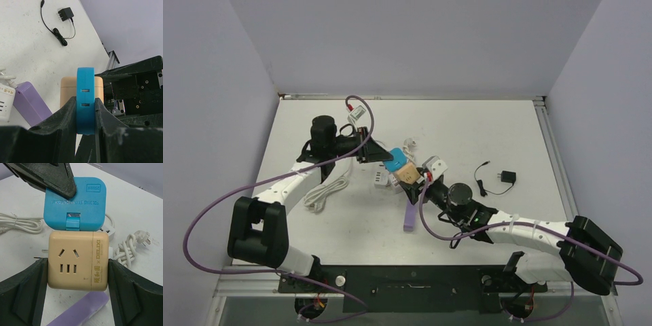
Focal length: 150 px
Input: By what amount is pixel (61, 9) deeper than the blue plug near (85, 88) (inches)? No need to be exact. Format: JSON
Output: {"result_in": 16}
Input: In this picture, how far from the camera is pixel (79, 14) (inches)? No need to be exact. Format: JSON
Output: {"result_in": 25}
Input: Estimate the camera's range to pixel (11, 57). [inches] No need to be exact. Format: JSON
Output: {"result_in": 13}
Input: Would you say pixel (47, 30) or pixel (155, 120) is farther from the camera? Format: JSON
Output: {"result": "pixel (47, 30)"}
